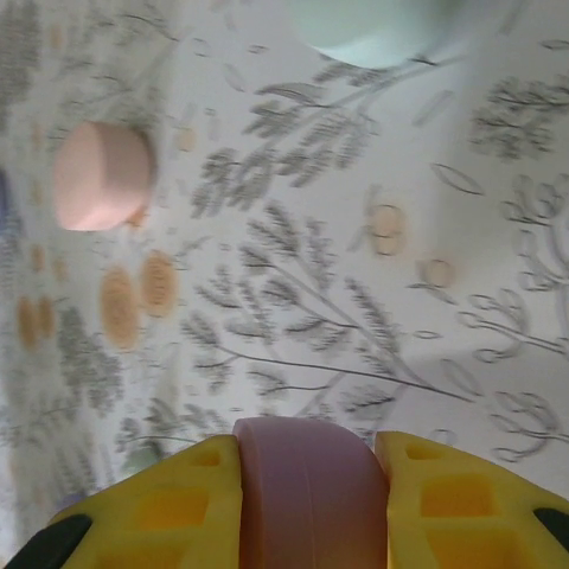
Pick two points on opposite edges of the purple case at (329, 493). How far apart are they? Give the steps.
Real size: about 2.2 cm
Edges: (244, 493), (387, 493)
Apparent size = 387 - 244 = 143 px
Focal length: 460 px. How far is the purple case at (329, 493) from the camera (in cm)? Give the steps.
Depth = focal length * real size / apparent size = 460 * 2.2 / 143 = 7.1 cm
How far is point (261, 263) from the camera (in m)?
0.16
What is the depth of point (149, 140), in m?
0.20
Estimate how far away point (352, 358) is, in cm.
13.5
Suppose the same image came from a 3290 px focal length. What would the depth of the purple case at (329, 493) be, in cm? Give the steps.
Depth = focal length * real size / apparent size = 3290 * 2.2 / 143 = 50.6 cm
